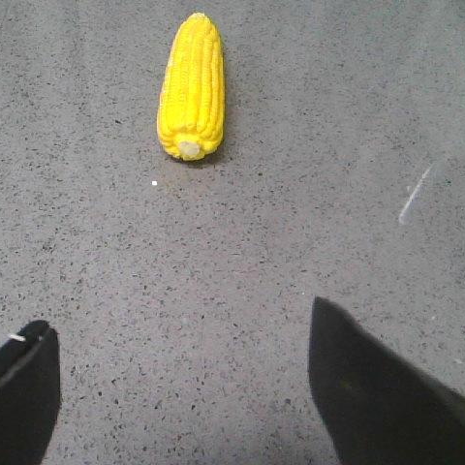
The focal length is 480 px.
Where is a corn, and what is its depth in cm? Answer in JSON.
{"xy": [191, 115], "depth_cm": 34.4}
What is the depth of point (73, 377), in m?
0.271
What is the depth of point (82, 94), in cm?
42.1
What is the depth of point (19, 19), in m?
0.486
